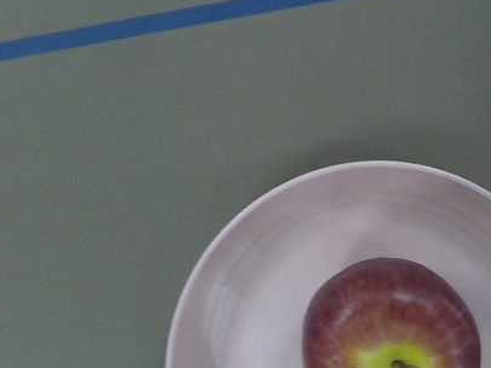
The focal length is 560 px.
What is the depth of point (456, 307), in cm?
22.6
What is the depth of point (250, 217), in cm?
27.1
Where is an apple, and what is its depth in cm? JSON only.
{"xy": [390, 333], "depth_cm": 21.9}
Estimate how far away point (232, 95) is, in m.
0.299
